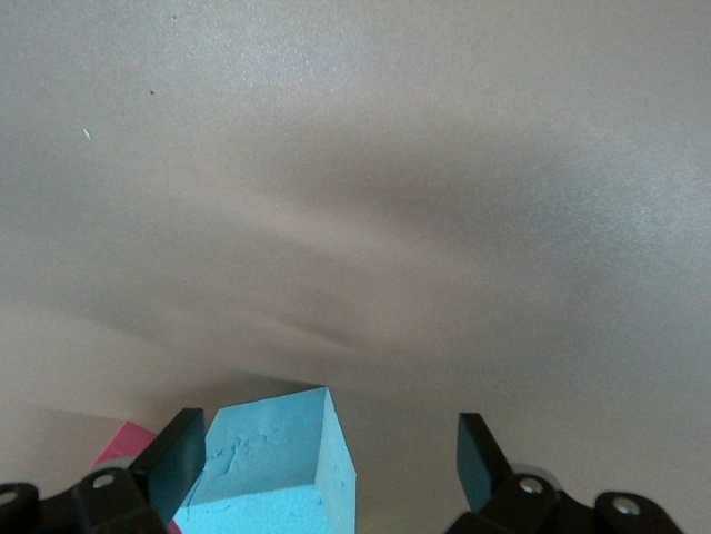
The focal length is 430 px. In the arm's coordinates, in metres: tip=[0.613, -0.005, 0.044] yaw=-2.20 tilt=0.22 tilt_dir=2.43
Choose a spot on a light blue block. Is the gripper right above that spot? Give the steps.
Light blue block: at (278, 475)
Spot straight below the gripper: (339, 367)
Offset right in the picture ≈ -0.023 m
Offset up in the picture ≈ -0.018 m
Picture right, in the arm's axes = (cos(yaw), sin(yaw)) = (cos(-2.20), sin(-2.20)) = (-0.589, -0.808)
Picture up, in the arm's axes = (-sin(yaw), cos(yaw)) = (0.808, -0.589)
Move = offset right × picture right + offset up × picture up = -0.023 × (-0.589, -0.808) + (-0.018) × (0.808, -0.589) = (-0.001, 0.029) m
Goal = tip + move = (0.613, -0.005) + (-0.001, 0.029) = (0.612, 0.024) m
Distance to move = √((-0.001)² + 0.029²) = 0.029 m
Lined up (within 0.02 m)? 0.029 ≥ 0.02, so no
